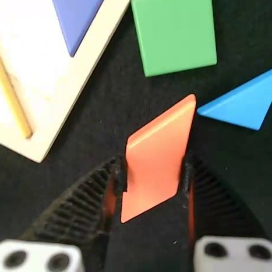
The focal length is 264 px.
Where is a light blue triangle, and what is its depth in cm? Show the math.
Location: (245, 104)
Edge pixels: (239, 86), (260, 125)
Apparent size = sqrt((260 - 239)^2 + (125 - 86)^2) = 44 px
Physical size ≈ 2.4 cm
Depth = focal length * physical size / apparent size = 264 * 2.4 / 44 = 14.4 cm
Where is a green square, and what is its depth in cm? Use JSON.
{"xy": [175, 30], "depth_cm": 12.1}
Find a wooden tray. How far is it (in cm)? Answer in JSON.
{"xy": [53, 123], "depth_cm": 13.9}
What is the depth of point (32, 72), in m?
0.13
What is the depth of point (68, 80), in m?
0.13
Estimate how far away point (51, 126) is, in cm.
14.0
